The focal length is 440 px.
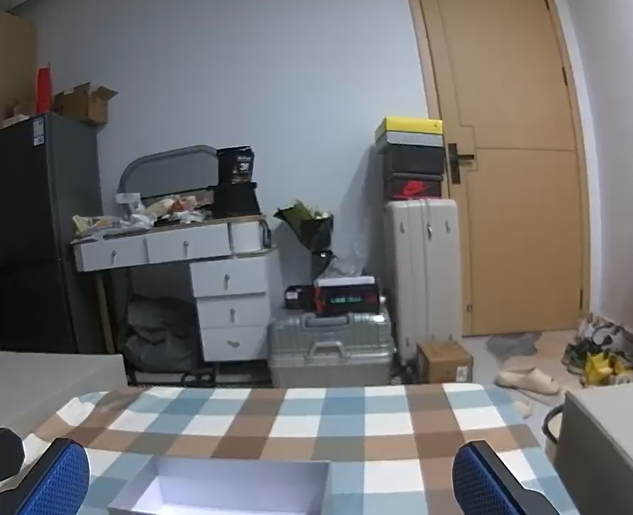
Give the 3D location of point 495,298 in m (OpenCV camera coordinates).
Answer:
(0.984, 0.203, 2.258)

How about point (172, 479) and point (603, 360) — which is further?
point (603, 360)

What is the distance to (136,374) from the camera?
2.014 metres

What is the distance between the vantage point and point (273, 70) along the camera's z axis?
2213 mm

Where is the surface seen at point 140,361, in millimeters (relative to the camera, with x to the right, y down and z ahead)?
(-868, 503, 1995)

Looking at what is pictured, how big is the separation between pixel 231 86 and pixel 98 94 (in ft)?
2.569

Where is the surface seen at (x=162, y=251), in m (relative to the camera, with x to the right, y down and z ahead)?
(-0.680, -0.037, 1.862)

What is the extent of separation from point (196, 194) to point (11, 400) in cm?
172.7

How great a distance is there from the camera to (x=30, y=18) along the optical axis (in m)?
2.262

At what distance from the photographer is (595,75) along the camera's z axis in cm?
193.5

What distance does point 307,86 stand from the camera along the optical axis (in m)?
2.209

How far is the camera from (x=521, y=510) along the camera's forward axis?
0.075 metres

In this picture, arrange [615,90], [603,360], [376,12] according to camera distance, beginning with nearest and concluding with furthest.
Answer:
[603,360] → [615,90] → [376,12]

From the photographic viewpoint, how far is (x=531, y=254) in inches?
87.10

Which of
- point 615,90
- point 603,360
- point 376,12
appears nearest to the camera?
point 603,360

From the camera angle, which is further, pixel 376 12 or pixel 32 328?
pixel 376 12

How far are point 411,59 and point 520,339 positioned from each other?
1590 mm

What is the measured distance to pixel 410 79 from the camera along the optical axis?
85.30 inches

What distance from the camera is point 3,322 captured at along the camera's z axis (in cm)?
199.0

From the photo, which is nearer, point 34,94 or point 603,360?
point 603,360

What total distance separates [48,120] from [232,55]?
1039mm

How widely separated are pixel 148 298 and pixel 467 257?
1.709m

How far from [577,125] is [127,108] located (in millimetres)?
2566
